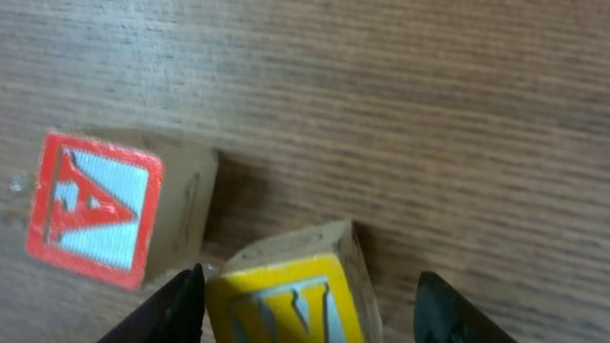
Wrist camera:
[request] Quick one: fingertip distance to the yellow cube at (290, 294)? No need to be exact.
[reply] Approximately 1 cm
